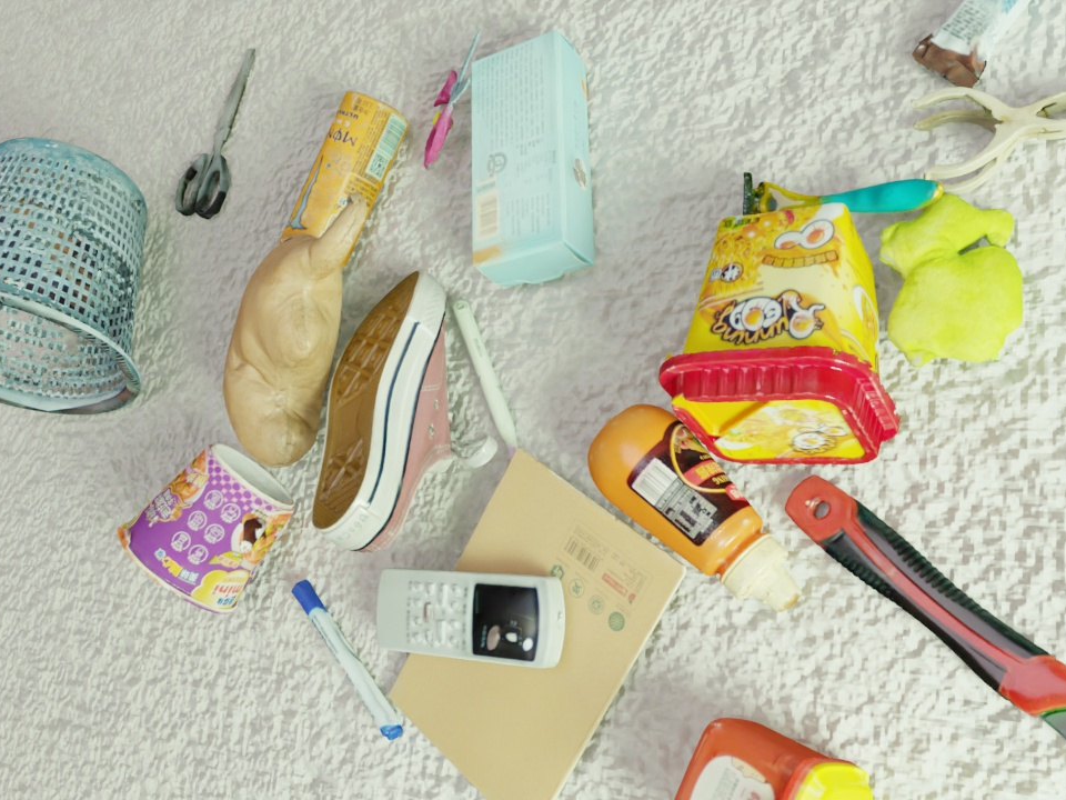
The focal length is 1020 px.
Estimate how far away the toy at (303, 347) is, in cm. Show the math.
Edges: (351, 195), (289, 465)
True size ≈ 20.8 cm
Size in the image = √((351 − 289)² + (465 − 195)²) = 277 px
Distance = focal length × true size / size in the image = 1020 × 20.8 / 277 = 76.6 cm
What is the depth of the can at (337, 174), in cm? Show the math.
Edges: (378, 99), (315, 237)
True size ≈ 12.4 cm
Size in the image = √((378 − 315)² + (237 − 99)²) = 152 px
Distance = focal length × true size / size in the image = 1020 × 12.4 / 152 = 83.2 cm
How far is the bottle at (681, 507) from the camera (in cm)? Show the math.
Edges: (605, 423), (790, 608)
True size ≈ 15.7 cm
Size in the image = √((790 − 605)² + (608 − 423)²) = 262 px
Distance = focal length × true size / size in the image = 1020 × 15.7 / 262 = 61.1 cm
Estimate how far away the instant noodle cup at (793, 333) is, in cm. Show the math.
Edges: (783, 208), (781, 464)
True size ≈ 14.7 cm
Size in the image = √((783 − 781)² + (464 − 208)²) = 256 px
Distance = focal length × true size / size in the image = 1020 × 14.7 / 256 = 58.6 cm
